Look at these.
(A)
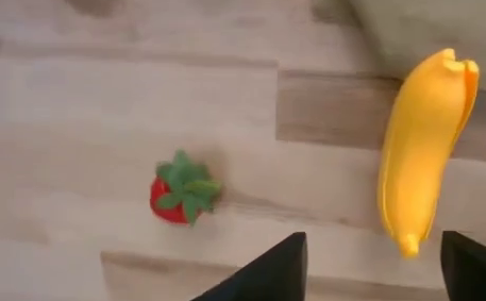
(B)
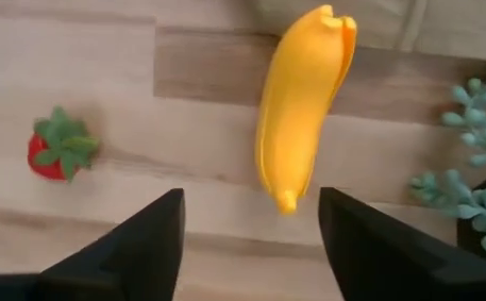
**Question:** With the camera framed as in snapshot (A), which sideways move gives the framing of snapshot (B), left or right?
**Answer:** right

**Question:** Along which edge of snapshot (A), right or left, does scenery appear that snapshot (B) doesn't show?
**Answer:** left

